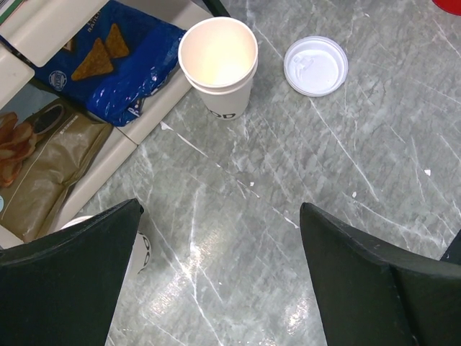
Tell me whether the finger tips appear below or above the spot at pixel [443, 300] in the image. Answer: In the image, the finger tips are above the spot at pixel [443, 300].
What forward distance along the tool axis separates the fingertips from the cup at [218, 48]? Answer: 0.234 metres in the pointing direction.
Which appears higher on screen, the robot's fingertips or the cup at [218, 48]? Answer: In the image, the cup at [218, 48] appears higher than the robot's fingertips.
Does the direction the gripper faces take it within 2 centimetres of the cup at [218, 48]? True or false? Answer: False.
